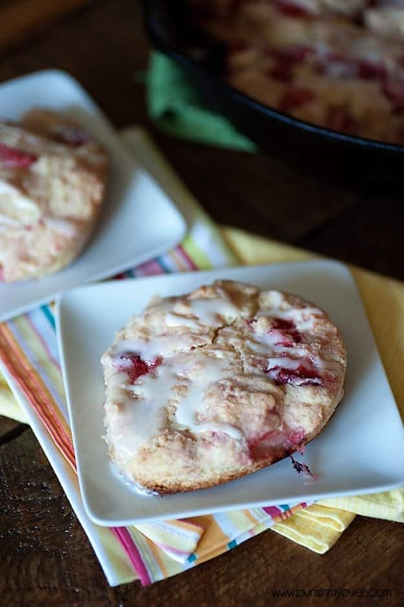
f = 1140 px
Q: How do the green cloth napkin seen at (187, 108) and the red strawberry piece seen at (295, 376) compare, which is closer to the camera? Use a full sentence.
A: For the green cloth napkin seen at (187, 108) versus the red strawberry piece seen at (295, 376), closer to the camera is the red strawberry piece.
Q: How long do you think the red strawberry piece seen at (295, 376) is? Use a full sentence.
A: The length of the red strawberry piece seen at (295, 376) is about 2.1 cm.
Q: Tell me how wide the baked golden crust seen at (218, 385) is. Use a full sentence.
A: A grasp on the baked golden crust seen at (218, 385) requires a jaw opening of about 9.6 cm.
